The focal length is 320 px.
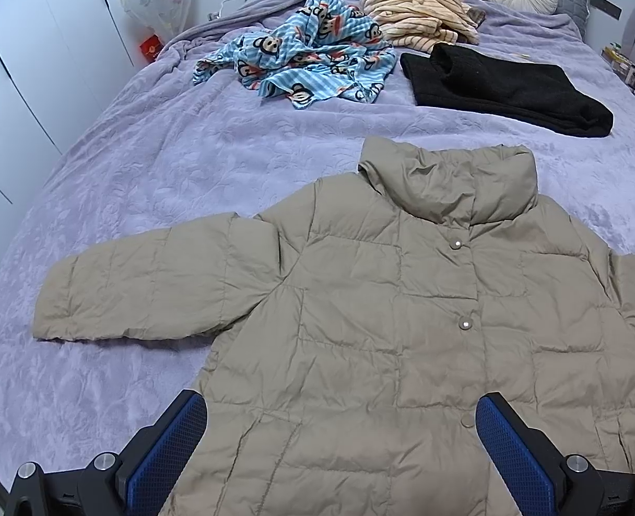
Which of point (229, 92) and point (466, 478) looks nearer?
point (466, 478)

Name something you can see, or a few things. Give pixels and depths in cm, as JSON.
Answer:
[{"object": "purple bed cover", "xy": [169, 163], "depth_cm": 53.3}, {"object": "beige padded jacket", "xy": [388, 351], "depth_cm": 29.4}]

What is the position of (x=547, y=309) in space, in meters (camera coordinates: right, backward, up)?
(0.256, -0.290, -0.050)

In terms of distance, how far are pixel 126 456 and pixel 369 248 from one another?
1.068 ft

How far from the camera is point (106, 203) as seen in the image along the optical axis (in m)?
0.487

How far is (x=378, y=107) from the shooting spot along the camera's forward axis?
0.523m

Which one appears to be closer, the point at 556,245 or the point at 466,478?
the point at 466,478

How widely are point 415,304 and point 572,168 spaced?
416mm

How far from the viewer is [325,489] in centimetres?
20.9

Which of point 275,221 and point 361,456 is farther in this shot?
point 275,221

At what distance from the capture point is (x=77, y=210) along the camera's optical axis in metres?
0.502

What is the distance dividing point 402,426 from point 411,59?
27.22 inches

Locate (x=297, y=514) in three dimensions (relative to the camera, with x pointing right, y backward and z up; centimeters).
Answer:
(-2.0, -19.8, -20.3)

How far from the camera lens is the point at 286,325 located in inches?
12.38

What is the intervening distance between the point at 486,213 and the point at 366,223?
0.150 metres

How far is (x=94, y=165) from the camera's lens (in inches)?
22.62

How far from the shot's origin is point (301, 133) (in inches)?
20.03

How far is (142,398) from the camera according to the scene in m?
0.294
